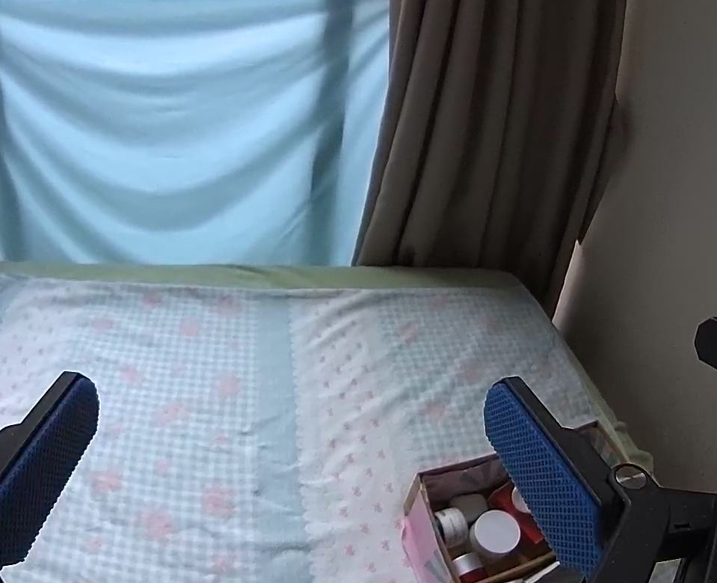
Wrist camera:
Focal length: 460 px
> Between point [103, 560] and point [263, 153], which is at greater depth?
Point [263, 153]
> Between point [74, 177] and point [647, 33], which is at greater depth?
Point [74, 177]
> Between point [57, 290] and point [42, 476], which is at greater depth?
Point [57, 290]
> Distance of point [220, 48] from the lens? Roughly is fine.
942 millimetres
